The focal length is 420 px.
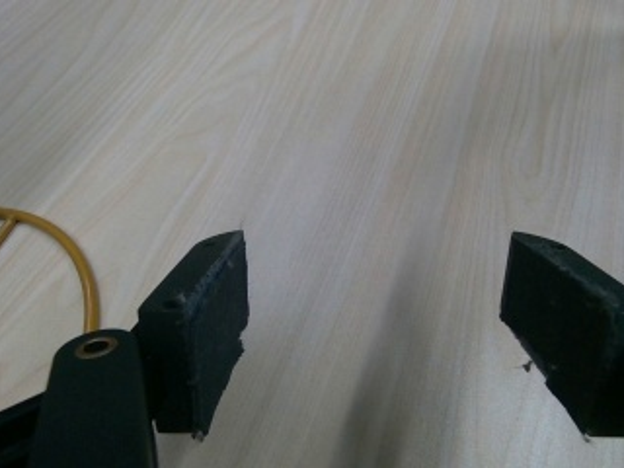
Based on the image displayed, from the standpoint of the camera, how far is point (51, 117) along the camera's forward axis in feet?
0.82

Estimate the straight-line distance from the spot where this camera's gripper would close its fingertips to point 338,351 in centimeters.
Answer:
6.4

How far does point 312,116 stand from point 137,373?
7.49 inches

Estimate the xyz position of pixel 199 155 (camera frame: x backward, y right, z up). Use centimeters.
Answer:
(-22.3, -5.8, 4.1)

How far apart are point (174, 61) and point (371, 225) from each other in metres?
0.17

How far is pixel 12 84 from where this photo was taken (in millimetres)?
268

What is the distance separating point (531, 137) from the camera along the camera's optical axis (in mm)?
209

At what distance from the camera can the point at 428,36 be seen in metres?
0.26

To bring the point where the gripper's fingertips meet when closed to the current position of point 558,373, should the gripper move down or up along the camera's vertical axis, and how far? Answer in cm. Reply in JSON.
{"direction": "down", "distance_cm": 2.1}

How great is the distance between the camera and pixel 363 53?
10.04 inches

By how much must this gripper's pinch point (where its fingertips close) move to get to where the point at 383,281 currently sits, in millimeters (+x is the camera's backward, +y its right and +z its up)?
(-64, 12, -14)

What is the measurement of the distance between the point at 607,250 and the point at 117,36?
31.3cm

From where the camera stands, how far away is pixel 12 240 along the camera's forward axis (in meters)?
0.20

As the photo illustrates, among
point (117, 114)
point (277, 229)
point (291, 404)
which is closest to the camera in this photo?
point (291, 404)

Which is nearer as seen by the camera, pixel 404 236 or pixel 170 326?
pixel 170 326

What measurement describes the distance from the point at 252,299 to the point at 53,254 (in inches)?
3.83

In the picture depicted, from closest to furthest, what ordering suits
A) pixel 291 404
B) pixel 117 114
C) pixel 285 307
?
1. pixel 291 404
2. pixel 285 307
3. pixel 117 114

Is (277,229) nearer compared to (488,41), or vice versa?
(277,229)

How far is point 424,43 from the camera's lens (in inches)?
10.06

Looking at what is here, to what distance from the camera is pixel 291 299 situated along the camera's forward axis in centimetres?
17.6

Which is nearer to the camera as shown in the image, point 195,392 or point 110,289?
point 195,392

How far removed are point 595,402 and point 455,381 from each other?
0.09 m

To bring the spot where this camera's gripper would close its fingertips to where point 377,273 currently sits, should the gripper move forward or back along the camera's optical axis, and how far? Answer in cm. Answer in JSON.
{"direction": "forward", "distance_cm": 6.6}

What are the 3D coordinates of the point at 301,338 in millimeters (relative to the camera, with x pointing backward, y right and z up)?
(-167, -4, -41)

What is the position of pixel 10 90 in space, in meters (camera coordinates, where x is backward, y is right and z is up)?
(-0.265, -0.182, 0.087)

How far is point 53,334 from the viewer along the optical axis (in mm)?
178

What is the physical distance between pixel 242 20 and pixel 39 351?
22.9 centimetres
